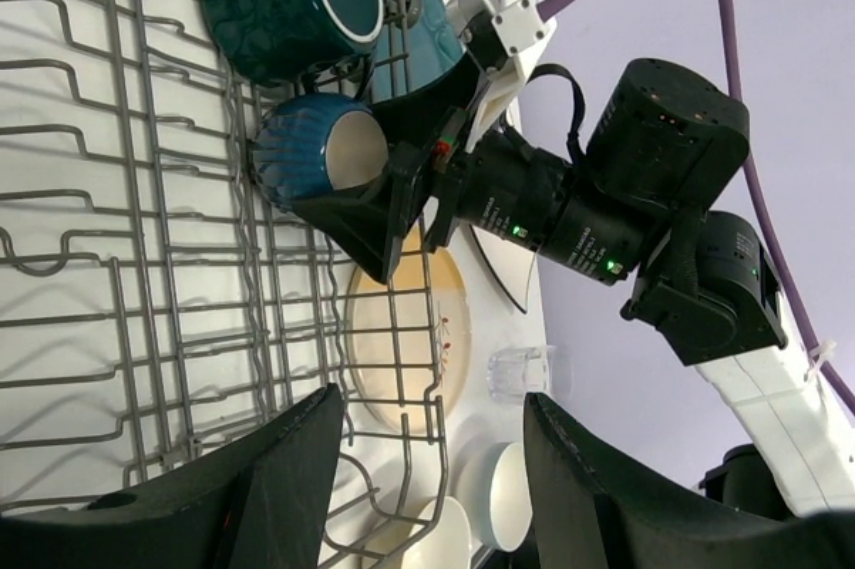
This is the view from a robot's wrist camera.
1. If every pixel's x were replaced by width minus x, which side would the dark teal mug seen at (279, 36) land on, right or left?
right
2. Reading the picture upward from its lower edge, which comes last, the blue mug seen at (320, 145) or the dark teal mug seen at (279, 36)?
the dark teal mug
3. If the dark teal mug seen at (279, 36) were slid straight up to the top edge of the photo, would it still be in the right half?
no
